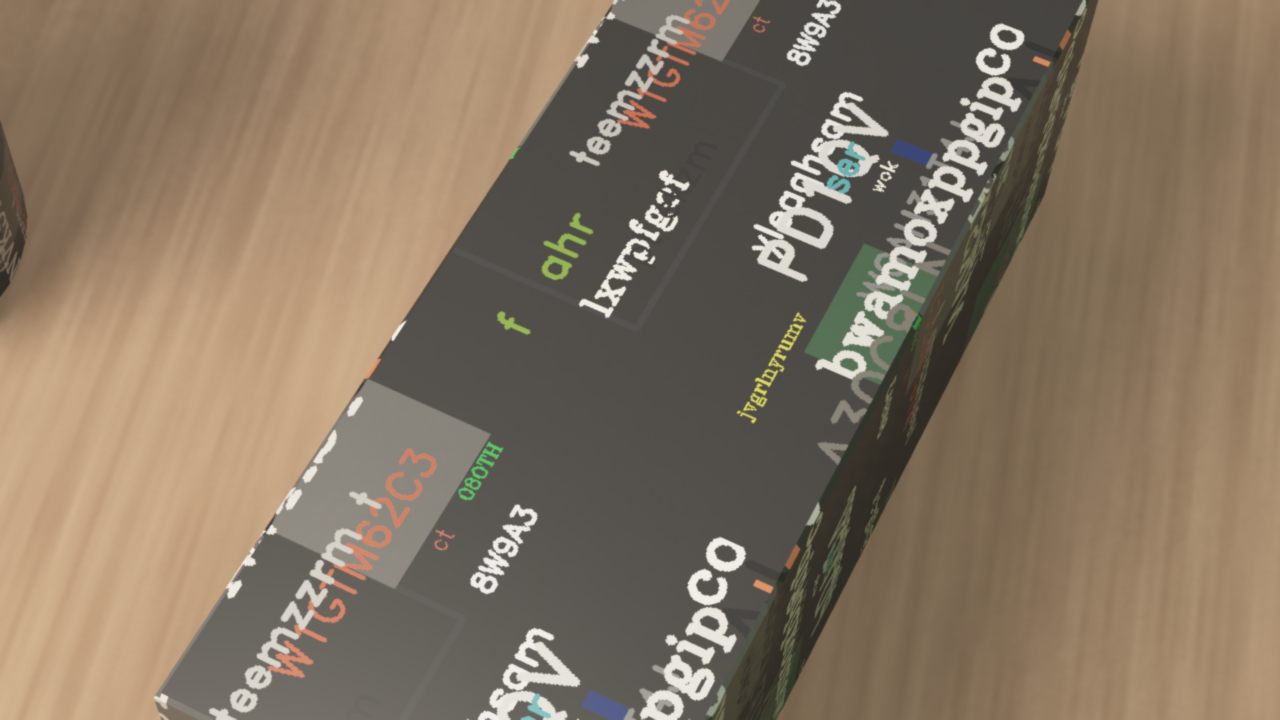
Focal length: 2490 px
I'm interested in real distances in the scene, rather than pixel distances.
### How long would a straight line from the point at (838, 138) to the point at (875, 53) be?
2.0 cm

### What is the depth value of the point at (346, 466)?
38.2 cm

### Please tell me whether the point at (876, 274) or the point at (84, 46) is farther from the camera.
The point at (84, 46)

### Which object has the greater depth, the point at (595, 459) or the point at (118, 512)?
The point at (118, 512)

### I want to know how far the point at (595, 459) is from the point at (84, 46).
18.9 cm

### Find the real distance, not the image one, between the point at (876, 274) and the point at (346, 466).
9.1 cm

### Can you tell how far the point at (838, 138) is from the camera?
41.8 cm

